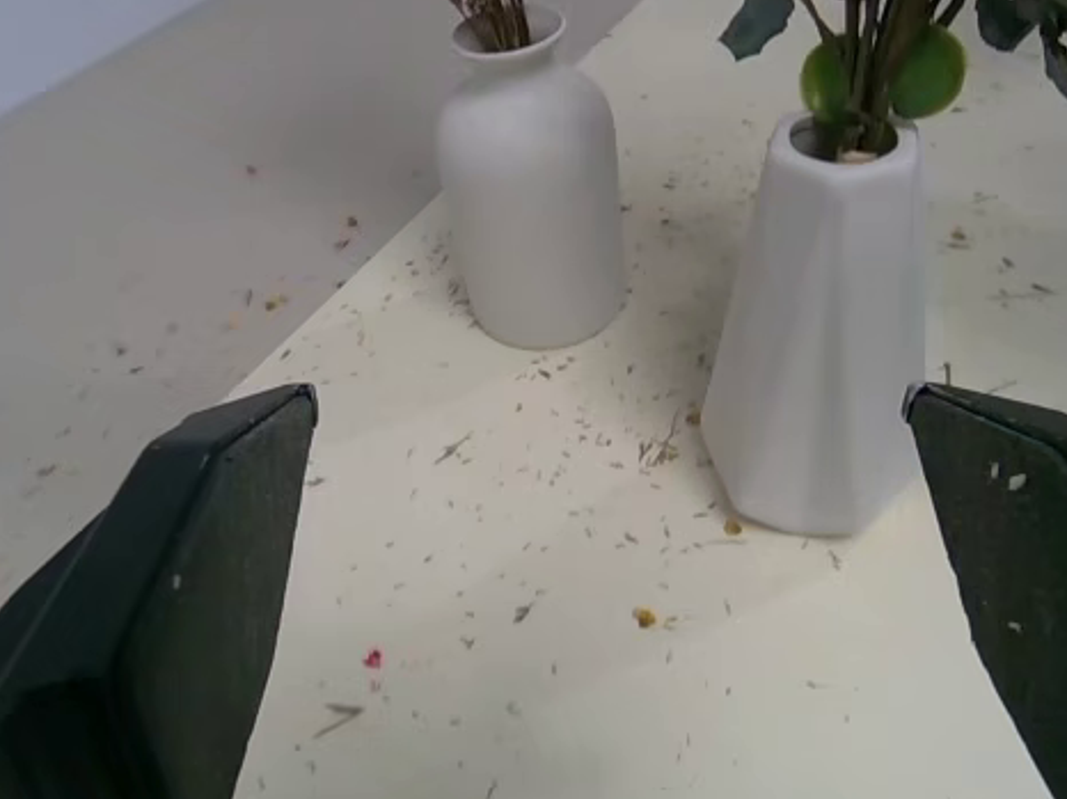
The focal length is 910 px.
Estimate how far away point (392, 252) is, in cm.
47.5
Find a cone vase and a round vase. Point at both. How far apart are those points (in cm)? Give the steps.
Cone vase: pixel (825, 323), depth ≈ 25.6 cm
Round vase: pixel (527, 179), depth ≈ 34.9 cm
Offset across the image ≈ 10.2 cm
Depth offset = 34.9 - 25.6 = 9.3 cm
Total distance = sqrt(offset across the image^2 + depth offset^2) = sqrt(10.2^2 + 9.3^2) = 13.8 cm
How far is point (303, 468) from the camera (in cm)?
10.1
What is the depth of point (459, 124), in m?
0.347
